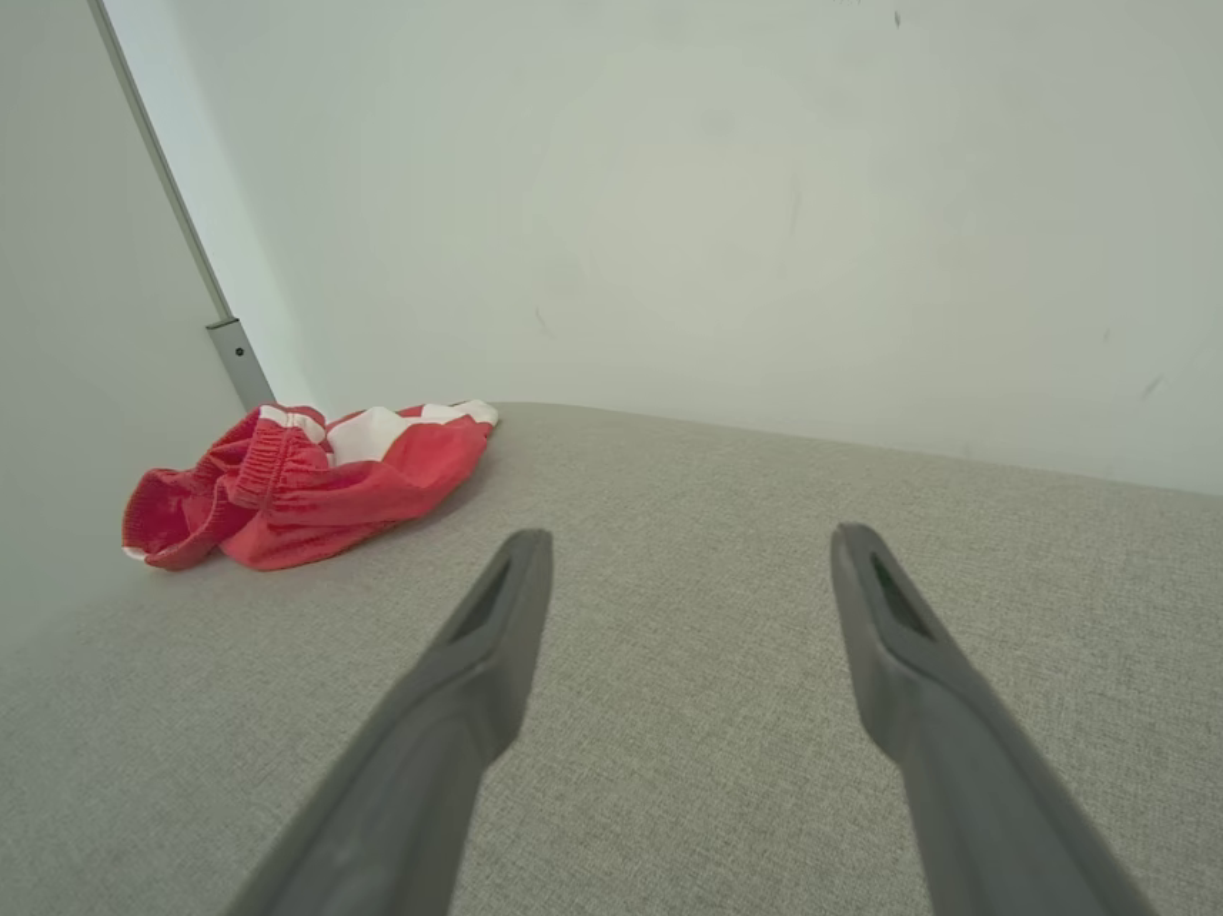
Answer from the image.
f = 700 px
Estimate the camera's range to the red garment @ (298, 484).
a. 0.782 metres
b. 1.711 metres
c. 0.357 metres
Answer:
c. 0.357 metres
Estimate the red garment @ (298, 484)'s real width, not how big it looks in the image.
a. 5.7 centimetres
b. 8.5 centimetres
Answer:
b. 8.5 centimetres
